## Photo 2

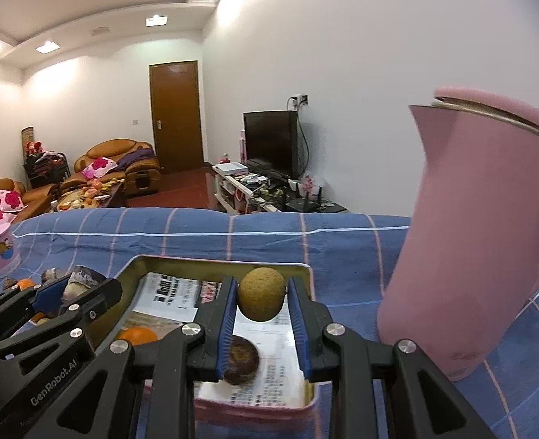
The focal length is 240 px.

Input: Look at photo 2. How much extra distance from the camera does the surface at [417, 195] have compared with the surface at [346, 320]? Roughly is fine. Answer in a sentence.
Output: From the camera, the surface at [417, 195] is more distant than the surface at [346, 320] by 0.69 metres.
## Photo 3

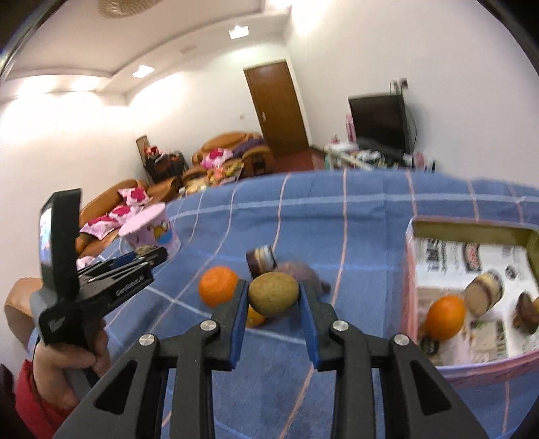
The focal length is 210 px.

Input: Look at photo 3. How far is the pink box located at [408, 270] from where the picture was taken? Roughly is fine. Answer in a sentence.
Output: Looking through the camera, the pink box located at [408, 270] is about 0.14 metres away.
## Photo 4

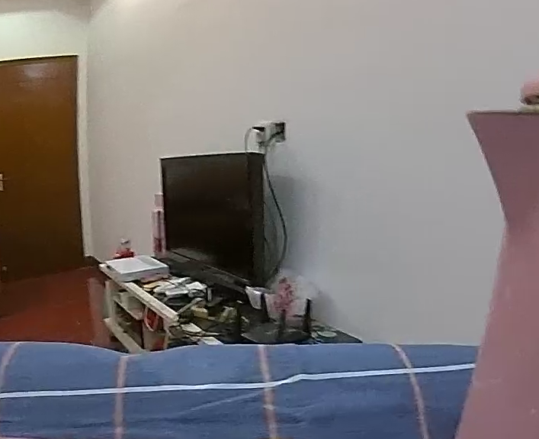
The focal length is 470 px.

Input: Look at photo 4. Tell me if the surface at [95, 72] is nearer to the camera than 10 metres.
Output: yes
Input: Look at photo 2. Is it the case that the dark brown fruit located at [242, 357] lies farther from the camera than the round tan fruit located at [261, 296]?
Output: yes
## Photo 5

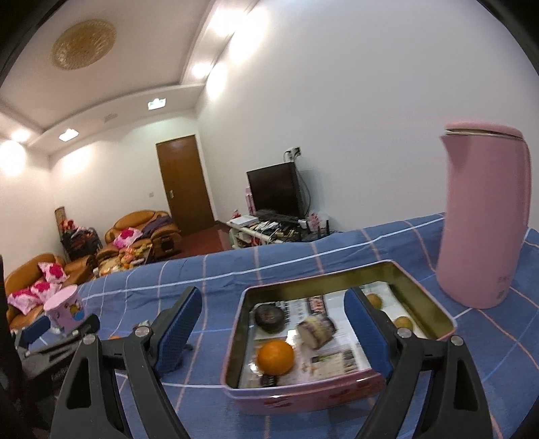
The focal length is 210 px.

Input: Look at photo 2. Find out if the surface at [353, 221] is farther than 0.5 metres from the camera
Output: no
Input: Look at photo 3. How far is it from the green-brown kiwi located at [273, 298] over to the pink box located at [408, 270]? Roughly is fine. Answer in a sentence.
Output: The actual distance between the green-brown kiwi located at [273, 298] and the pink box located at [408, 270] is close to 0.11 metres.
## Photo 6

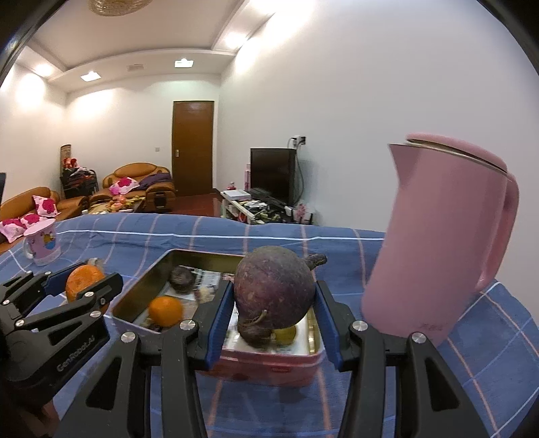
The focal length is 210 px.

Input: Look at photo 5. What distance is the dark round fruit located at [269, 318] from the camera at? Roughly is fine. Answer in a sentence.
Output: The distance from the camera to the dark round fruit located at [269, 318] is 0.23 metres.
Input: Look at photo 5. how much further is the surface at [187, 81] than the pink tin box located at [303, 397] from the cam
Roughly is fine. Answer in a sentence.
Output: From the camera, the surface at [187, 81] is more distant than the pink tin box located at [303, 397] by 2.54 metres.
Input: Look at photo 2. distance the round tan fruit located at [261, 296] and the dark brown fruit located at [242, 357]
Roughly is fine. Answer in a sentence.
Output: As the crow flies, the round tan fruit located at [261, 296] to the dark brown fruit located at [242, 357] is 0.09 metres.
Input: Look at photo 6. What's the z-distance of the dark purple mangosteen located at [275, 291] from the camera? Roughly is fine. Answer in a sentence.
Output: The dark purple mangosteen located at [275, 291] sits 0.10 metres from the camera.
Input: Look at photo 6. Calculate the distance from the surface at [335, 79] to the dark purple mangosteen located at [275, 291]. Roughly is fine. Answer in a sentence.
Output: The surface at [335, 79] and the dark purple mangosteen located at [275, 291] are 1.54 metres apart.
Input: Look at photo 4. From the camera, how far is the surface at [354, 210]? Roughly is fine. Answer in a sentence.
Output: The image puts the surface at [354, 210] at a depth of 1.37 metres.
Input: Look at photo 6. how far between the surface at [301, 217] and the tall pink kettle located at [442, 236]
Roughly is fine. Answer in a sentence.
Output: Measured in 3D, the distance from the surface at [301, 217] to the tall pink kettle located at [442, 236] is 1.30 metres.
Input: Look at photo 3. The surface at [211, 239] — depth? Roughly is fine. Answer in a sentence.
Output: From the lens, the surface at [211, 239] is about 0.33 metres away.
